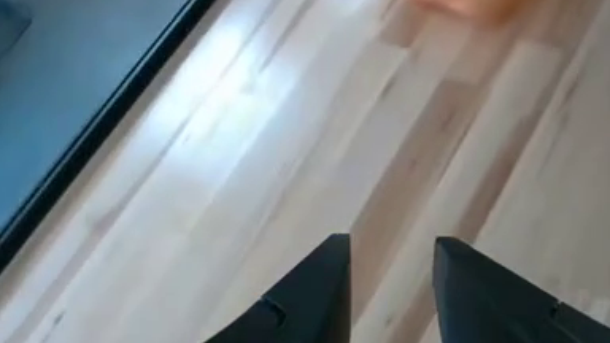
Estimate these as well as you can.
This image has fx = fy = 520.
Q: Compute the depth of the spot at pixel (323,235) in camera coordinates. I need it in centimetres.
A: Approximately 39.2 cm.
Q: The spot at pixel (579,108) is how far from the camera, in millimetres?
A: Roughly 346 mm from the viewpoint.
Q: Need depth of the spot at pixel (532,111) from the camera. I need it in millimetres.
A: About 361 mm from the camera.
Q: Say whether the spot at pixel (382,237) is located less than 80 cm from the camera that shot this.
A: Yes
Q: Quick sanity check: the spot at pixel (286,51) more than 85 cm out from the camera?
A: No
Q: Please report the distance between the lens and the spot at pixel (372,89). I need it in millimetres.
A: The spot at pixel (372,89) sits about 443 mm away.
